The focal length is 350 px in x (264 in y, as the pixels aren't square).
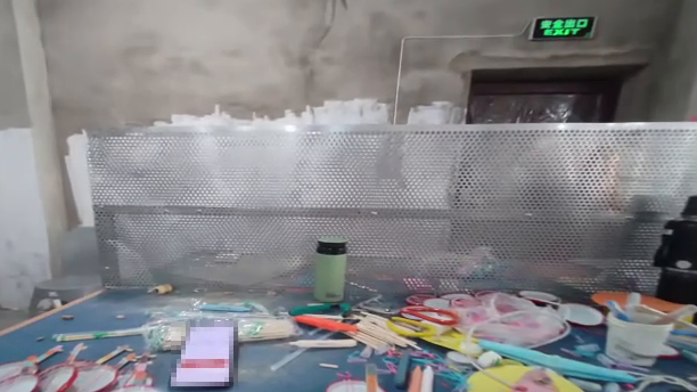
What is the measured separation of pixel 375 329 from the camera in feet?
1.934

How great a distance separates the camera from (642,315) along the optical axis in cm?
60.4

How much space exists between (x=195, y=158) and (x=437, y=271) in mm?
768

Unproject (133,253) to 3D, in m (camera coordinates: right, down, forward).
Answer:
(-0.541, 0.184, 0.801)

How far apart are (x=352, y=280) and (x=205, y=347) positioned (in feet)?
1.893

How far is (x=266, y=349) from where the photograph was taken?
48.7 cm

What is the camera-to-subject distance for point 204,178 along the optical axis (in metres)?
0.878

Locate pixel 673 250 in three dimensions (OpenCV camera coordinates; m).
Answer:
(0.652, 0.158, 0.834)

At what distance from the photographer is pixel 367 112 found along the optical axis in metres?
2.623

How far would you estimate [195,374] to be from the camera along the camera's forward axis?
365 millimetres

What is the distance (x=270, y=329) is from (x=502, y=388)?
0.339 meters

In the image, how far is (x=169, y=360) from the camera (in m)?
0.409

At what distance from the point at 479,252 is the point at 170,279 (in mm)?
859

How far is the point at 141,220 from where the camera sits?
2.617ft

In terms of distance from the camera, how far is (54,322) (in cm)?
54.9

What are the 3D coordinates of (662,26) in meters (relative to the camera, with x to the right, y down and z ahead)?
(1.653, -1.166, 2.523)
